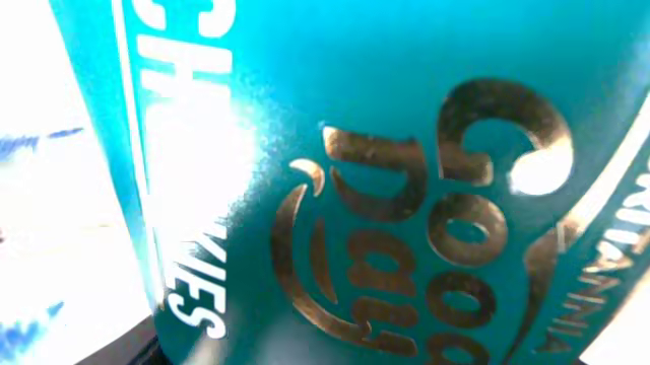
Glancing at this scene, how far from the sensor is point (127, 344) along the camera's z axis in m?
0.058

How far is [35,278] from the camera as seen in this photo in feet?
0.974
